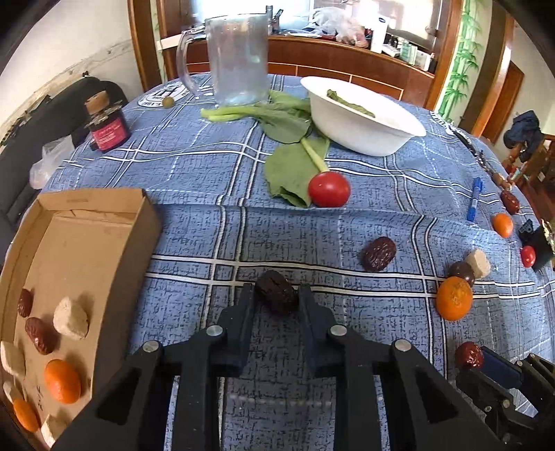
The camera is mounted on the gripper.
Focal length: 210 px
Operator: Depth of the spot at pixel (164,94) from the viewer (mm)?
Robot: 309
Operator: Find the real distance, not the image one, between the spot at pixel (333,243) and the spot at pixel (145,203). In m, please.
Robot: 0.133
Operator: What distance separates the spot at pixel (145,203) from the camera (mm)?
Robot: 122
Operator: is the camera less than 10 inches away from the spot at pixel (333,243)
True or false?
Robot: True.
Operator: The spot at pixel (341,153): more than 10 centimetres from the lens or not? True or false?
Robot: True.
